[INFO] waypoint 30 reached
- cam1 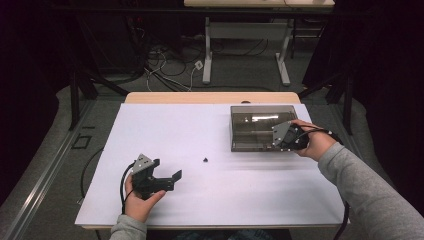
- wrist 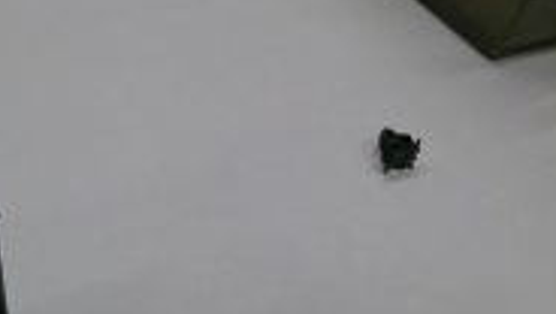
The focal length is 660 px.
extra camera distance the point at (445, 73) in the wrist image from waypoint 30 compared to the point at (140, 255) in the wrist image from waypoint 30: 0.11 metres
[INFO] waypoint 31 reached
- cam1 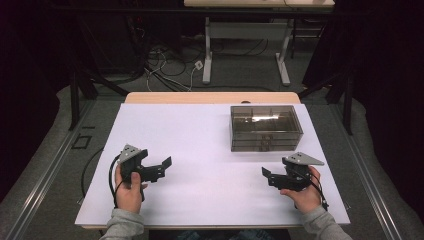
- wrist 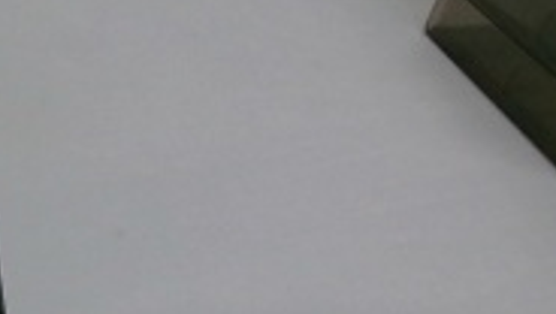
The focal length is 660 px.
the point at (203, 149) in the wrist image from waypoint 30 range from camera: 0.22 metres
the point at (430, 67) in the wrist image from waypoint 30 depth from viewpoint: 0.28 metres
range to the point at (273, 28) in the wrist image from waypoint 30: 0.28 metres
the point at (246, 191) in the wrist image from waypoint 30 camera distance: 0.21 metres
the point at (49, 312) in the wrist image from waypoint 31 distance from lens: 0.19 metres
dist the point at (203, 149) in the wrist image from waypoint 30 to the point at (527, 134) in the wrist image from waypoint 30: 0.13 metres
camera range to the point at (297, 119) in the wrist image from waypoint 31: 0.30 metres
